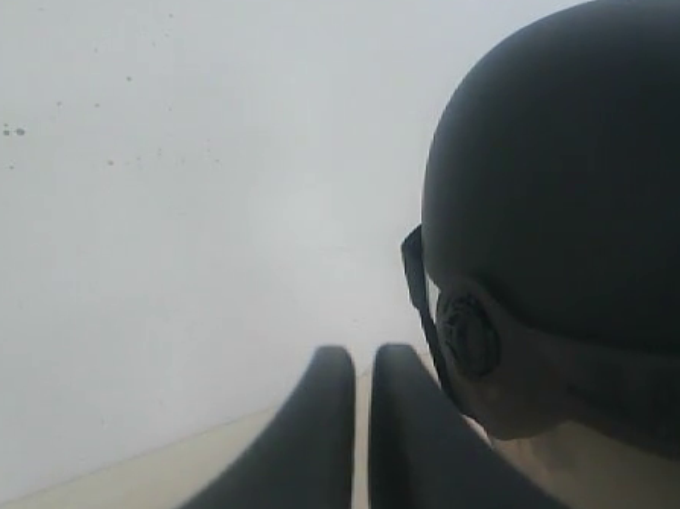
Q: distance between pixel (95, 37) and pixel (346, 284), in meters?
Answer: Approximately 0.325 m.
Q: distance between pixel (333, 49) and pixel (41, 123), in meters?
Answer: Approximately 0.250 m.
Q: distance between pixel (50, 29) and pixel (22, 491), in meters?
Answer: Approximately 0.394 m.
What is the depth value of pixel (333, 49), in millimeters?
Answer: Estimated at 663 mm.
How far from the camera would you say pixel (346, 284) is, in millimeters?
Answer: Looks like 752 mm.
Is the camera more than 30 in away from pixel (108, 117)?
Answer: no
